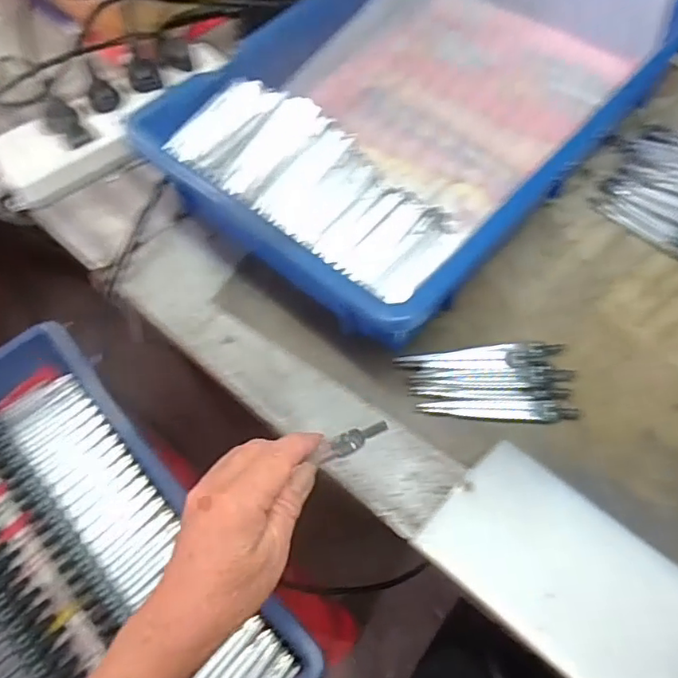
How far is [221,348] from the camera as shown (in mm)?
440

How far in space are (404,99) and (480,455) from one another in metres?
0.351

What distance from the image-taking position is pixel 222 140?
0.465 m

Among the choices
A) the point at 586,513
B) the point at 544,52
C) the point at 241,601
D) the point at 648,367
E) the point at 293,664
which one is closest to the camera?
the point at 241,601

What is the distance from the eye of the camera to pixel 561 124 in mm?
518

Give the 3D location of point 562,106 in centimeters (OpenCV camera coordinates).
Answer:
(20.6, -21.2, 52.8)

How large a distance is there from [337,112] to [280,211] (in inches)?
6.42

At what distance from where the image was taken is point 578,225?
48.0cm

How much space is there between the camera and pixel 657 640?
305 mm

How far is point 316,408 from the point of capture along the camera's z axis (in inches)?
16.23

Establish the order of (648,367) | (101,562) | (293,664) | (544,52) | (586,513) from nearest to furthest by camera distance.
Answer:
(586,513) < (648,367) < (293,664) < (101,562) < (544,52)

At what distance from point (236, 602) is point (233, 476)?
0.064 meters

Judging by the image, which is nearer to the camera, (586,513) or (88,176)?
(586,513)

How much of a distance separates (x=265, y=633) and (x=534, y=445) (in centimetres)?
28.0

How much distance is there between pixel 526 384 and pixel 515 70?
1.103 ft

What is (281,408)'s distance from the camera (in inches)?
16.32

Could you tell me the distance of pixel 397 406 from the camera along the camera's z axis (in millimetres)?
405

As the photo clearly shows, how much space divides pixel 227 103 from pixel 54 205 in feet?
0.574

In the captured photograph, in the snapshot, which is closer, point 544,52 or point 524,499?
point 524,499

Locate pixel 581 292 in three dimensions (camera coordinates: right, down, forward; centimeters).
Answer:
(18.9, -3.5, 43.9)

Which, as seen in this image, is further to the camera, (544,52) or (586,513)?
(544,52)

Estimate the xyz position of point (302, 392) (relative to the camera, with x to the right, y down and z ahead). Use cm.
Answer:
(-2.6, 4.0, 42.0)

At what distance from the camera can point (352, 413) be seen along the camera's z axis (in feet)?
1.333
